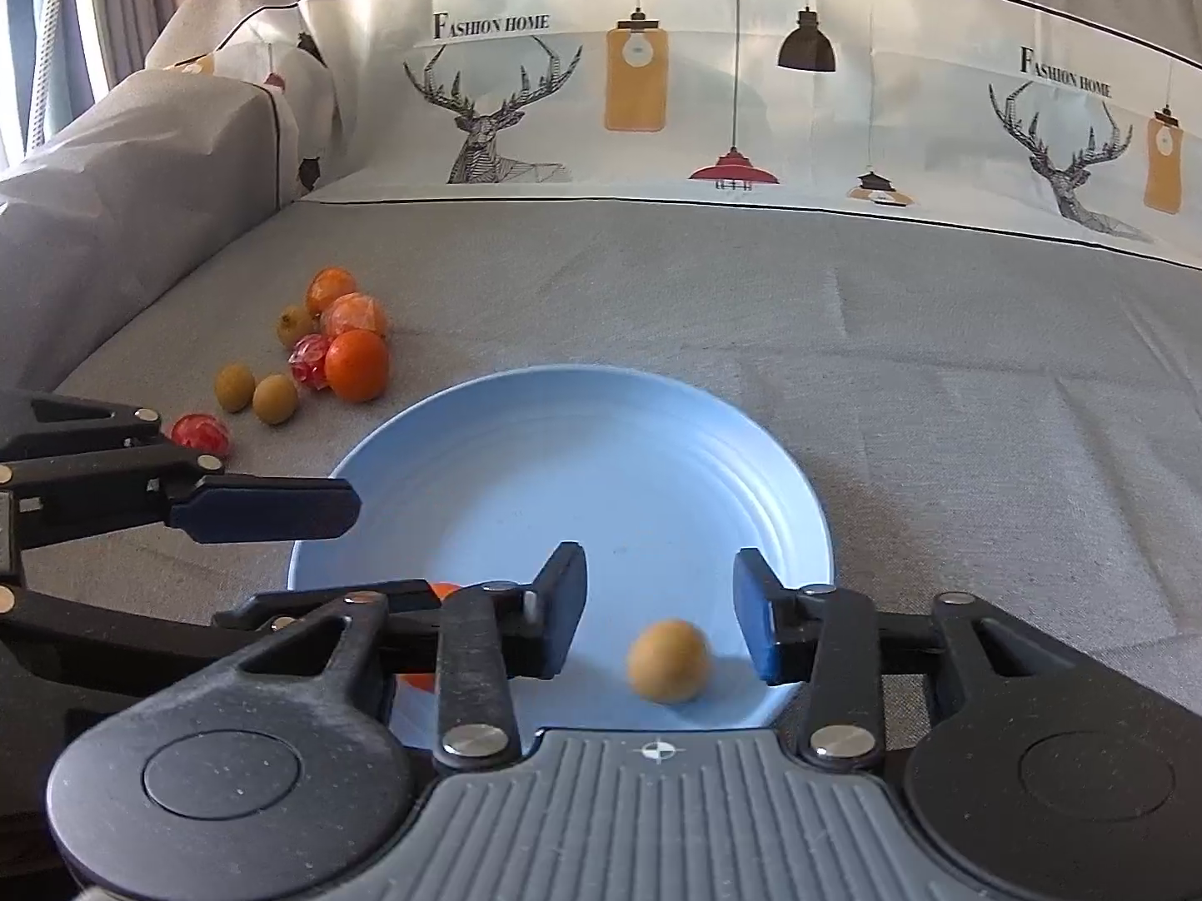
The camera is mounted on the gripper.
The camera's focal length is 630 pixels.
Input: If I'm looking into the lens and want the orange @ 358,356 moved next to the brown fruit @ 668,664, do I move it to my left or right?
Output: left
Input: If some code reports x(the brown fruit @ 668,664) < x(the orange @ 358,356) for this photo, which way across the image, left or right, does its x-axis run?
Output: left
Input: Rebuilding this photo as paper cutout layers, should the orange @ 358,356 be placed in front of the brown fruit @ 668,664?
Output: no
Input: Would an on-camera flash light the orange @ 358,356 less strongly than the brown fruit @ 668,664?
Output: yes
